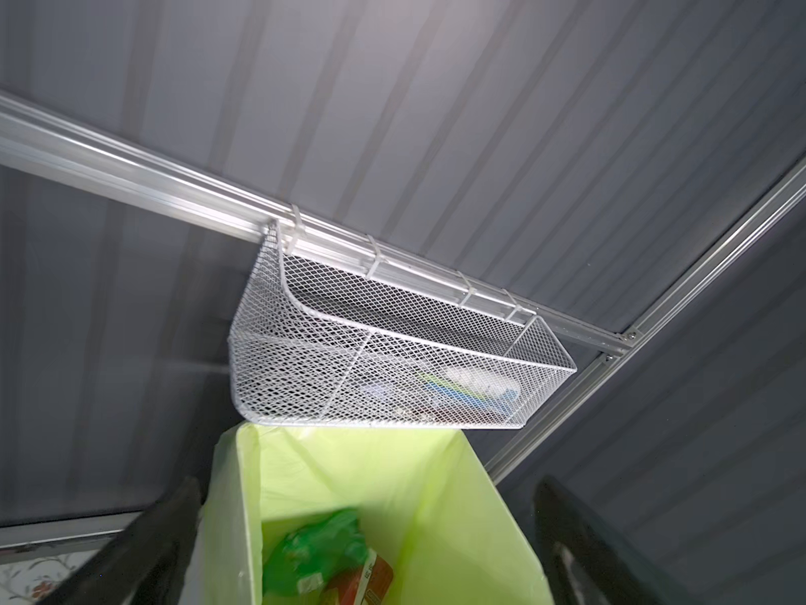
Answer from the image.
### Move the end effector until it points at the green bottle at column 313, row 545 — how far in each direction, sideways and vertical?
6.4 cm to the left, then 37.0 cm down.

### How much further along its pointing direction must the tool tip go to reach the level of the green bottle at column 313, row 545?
Approx. 20.0 cm.

